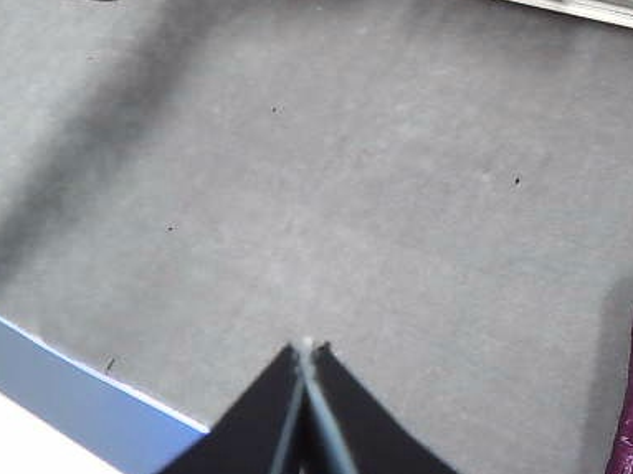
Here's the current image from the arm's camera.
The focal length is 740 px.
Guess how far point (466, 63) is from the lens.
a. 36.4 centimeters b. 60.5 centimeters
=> b
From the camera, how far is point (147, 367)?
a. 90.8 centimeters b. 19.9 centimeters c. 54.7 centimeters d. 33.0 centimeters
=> c
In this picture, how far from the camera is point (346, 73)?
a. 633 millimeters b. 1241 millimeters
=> a
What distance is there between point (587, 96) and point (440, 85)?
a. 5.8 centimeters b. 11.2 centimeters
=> b
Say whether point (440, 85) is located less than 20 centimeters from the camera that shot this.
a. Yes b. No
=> b
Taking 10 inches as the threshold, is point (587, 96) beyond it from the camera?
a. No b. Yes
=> b
